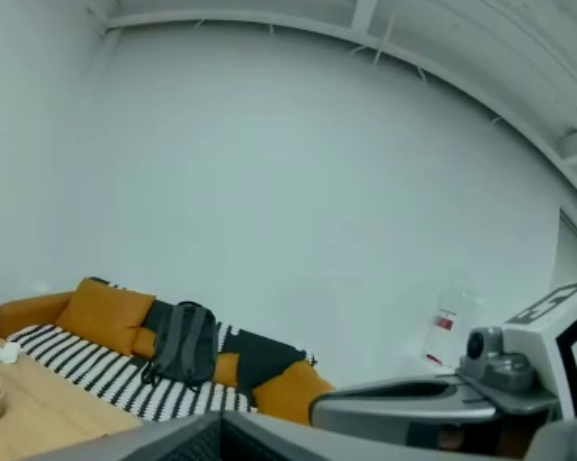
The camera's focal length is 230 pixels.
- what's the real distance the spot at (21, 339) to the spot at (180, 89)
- 1.81 m
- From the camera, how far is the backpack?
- 0.98 m
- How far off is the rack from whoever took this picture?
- I can't see the rack here.
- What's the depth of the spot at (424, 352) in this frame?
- 1.38 m
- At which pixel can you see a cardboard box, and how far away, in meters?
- This image doesn't seem to have a cardboard box in it.
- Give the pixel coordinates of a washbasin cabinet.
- I don't see the washbasin cabinet anywhere in the frame.
